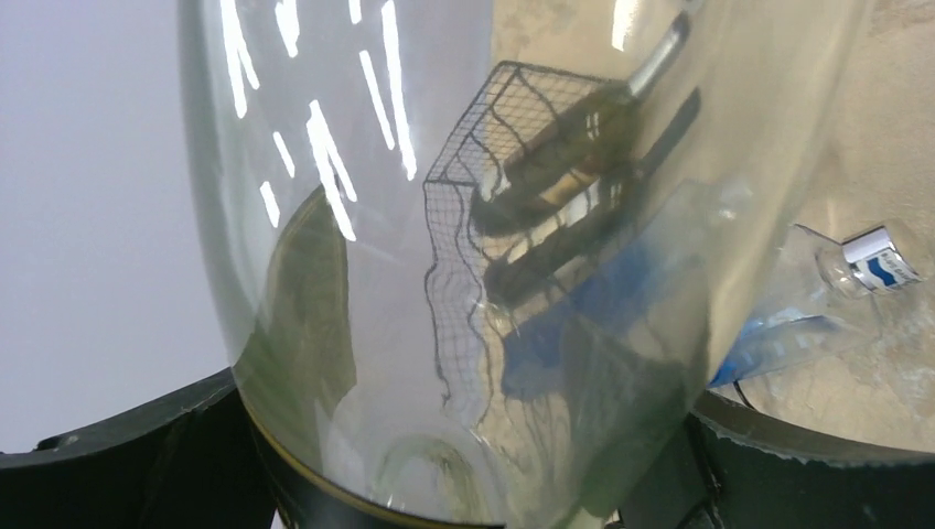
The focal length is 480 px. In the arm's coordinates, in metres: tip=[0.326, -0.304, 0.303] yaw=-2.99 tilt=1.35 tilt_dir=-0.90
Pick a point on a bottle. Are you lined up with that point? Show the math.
Bottle: pixel (871, 261)
Spot straight below the gripper: (914, 349)
Gap right in the picture: about 0.015 m (measured in the arm's xy plane; from this camera angle, the point appears left of the landing spot)
Gap up in the picture: about 0.043 m
Picture right, in the arm's axes = (cos(yaw), sin(yaw)) = (cos(-2.99), sin(-2.99)) = (-0.989, -0.151)
Picture up, in the arm's axes = (-sin(yaw), cos(yaw)) = (0.151, -0.989)
Move = gap right * picture right + gap up * picture up = 0.015 * (-0.989, -0.151) + 0.043 * (0.151, -0.989) = (-0.008, -0.045) m
New position = tip + move = (0.326, -0.304) + (-0.008, -0.045) = (0.318, -0.349) m
Length of the move = sqrt((-0.008)^2 + (-0.045)^2) = 0.046 m
Lined up (within 0.02 m)? 0.046 >= 0.02, so no
